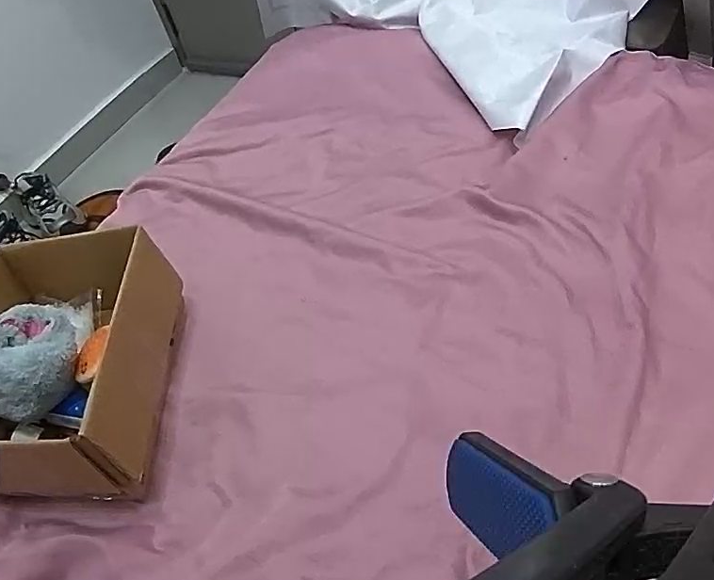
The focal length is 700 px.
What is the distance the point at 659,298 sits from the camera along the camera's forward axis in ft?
1.506

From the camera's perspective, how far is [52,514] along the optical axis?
0.460 metres

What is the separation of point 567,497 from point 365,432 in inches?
14.13

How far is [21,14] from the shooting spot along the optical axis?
1.374m

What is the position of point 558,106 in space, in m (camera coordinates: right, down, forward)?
(0.190, -0.164, 0.618)

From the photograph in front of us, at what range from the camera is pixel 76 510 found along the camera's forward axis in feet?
1.506

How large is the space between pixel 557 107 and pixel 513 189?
0.374ft

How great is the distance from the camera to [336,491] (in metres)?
0.425

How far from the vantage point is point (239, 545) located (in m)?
0.414

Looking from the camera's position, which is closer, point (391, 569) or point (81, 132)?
point (391, 569)

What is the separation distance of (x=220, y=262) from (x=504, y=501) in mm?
507

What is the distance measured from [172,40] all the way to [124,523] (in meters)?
1.602

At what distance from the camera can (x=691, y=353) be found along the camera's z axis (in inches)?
16.80

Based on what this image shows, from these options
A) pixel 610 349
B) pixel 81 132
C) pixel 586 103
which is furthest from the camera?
pixel 81 132

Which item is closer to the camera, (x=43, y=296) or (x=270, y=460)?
(x=270, y=460)

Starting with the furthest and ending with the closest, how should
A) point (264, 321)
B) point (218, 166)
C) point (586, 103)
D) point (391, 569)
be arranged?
point (218, 166)
point (586, 103)
point (264, 321)
point (391, 569)

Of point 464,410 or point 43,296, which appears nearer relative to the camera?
point 464,410

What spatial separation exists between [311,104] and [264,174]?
115 mm

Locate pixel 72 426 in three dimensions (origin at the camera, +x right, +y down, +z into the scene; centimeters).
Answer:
(-20.8, 10.4, 48.4)

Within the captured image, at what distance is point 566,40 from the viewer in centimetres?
70.5

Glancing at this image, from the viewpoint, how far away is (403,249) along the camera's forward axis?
1.822ft

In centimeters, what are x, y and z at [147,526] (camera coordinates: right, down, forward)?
(-13.6, 16.1, 43.9)

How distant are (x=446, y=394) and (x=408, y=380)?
0.029 meters
